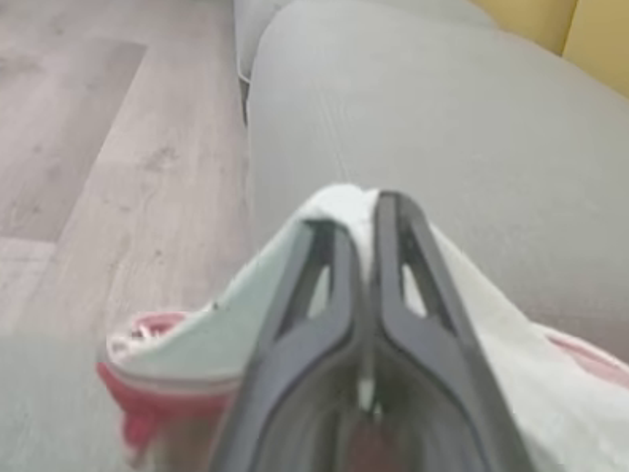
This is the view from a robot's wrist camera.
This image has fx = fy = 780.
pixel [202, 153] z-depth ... 155.3 centimeters
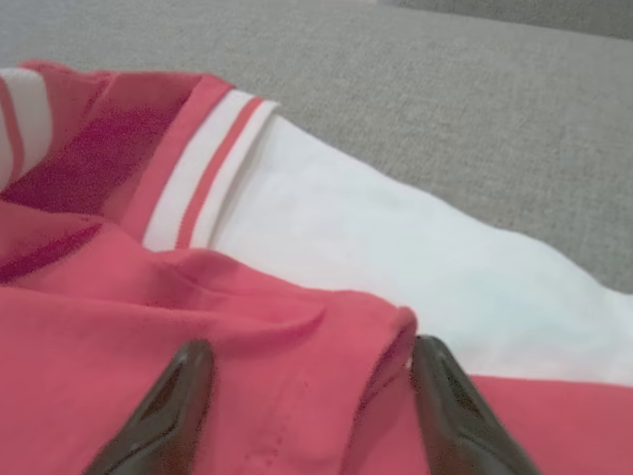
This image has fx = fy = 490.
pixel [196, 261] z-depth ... 12.0 centimeters
